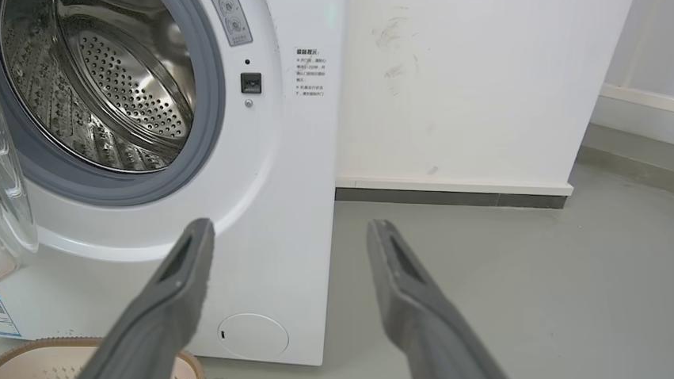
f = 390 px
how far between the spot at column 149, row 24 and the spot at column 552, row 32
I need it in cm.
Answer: Looks like 86.9 centimetres.
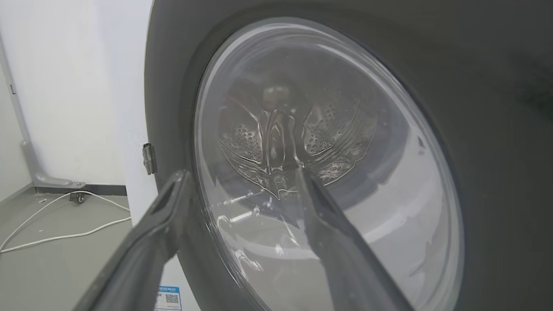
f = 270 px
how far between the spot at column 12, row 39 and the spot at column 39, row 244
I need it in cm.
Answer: Looks like 72.3 centimetres.
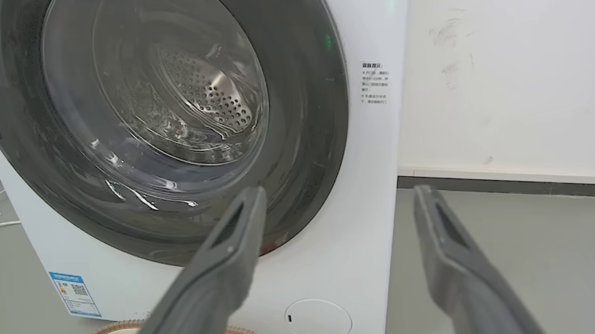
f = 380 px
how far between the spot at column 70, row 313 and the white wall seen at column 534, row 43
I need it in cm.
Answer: Looks like 117.6 centimetres.
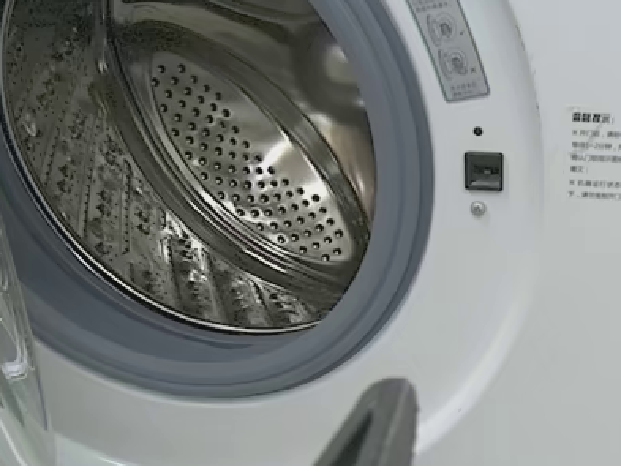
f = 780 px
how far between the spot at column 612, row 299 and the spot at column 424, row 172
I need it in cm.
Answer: Looks like 13.1 centimetres.
